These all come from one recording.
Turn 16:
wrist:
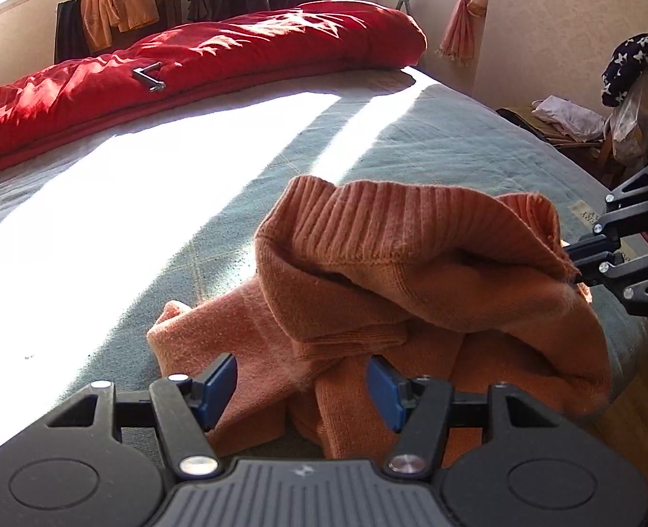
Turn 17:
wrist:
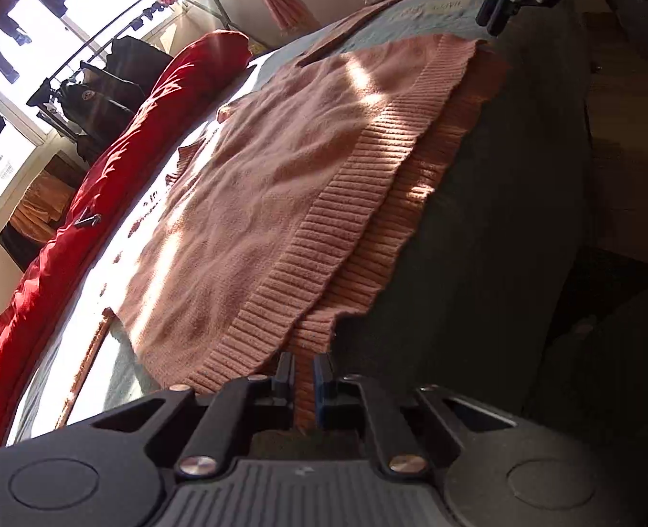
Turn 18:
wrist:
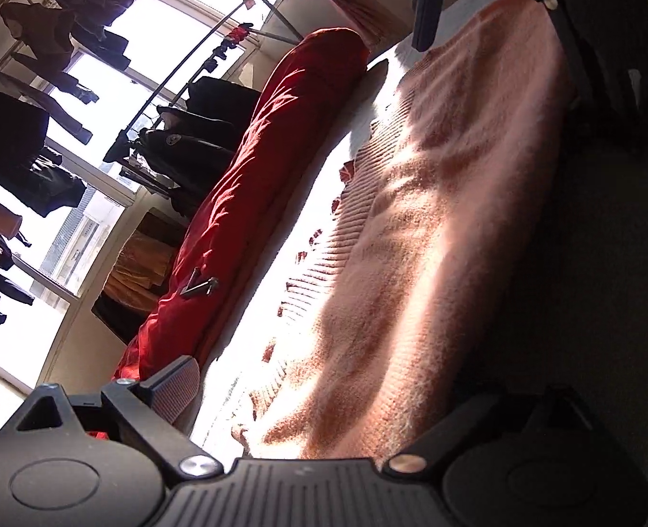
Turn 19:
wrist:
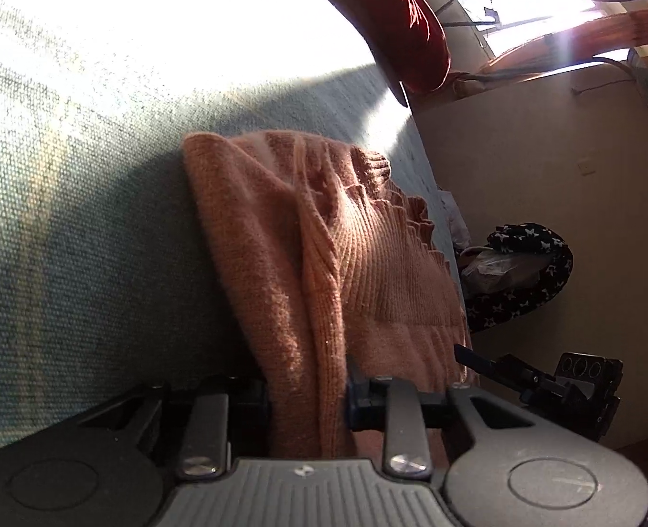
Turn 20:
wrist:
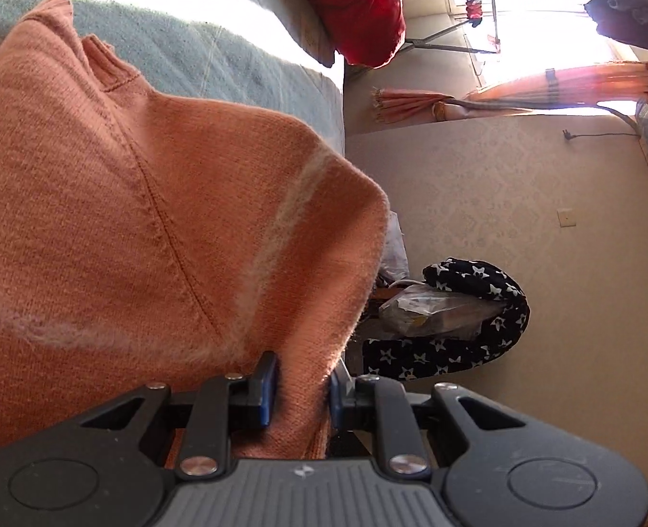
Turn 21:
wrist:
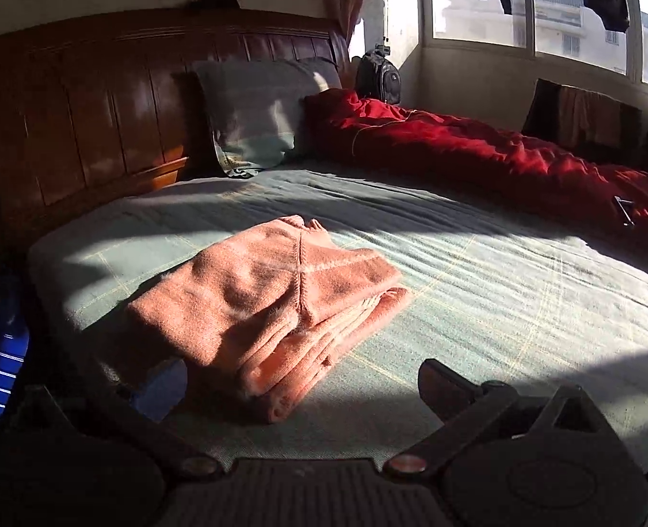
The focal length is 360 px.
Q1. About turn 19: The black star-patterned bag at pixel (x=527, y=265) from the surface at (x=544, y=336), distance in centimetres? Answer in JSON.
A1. {"estimate_cm": 56.2}

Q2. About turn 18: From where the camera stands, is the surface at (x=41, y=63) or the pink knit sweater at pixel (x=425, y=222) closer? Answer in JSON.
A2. {"estimate": "pink knit sweater at pixel (x=425, y=222)"}

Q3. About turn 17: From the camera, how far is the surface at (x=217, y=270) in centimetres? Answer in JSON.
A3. {"estimate_cm": 28.4}

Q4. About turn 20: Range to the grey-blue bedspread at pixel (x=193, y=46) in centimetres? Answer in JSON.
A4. {"estimate_cm": 27.1}

